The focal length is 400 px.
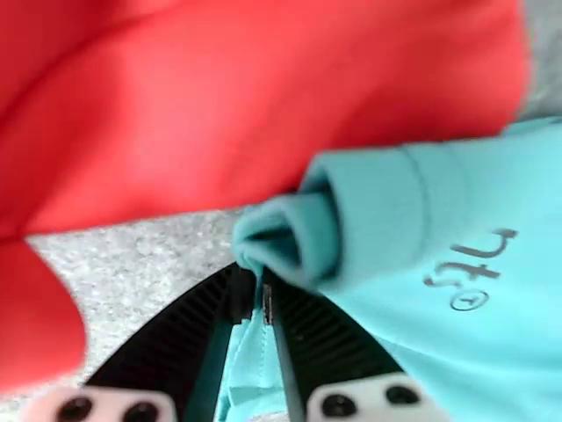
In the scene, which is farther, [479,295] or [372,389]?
[479,295]

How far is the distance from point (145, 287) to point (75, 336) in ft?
0.23

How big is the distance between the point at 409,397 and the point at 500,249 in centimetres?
6.7

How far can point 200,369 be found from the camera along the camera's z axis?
8.4 cm

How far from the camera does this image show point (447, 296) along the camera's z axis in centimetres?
13.2

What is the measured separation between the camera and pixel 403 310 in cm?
13.5

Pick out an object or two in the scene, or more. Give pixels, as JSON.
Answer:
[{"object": "teal shirt", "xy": [421, 228]}, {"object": "red shirt", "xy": [220, 88]}]

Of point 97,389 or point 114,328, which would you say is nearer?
point 97,389

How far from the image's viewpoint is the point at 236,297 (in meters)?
0.12

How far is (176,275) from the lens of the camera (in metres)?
0.12

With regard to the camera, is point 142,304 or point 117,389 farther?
point 142,304

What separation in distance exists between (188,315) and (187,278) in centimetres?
2.6

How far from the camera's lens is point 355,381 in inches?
3.19

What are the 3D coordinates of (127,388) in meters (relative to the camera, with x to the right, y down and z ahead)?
(-0.029, 0.036, 0.080)

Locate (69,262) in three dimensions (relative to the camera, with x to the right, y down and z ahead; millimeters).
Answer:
(-60, 16, 120)

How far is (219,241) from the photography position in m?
0.12

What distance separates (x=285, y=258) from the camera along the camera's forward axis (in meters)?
0.12

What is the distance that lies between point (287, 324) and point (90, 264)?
6.4 cm
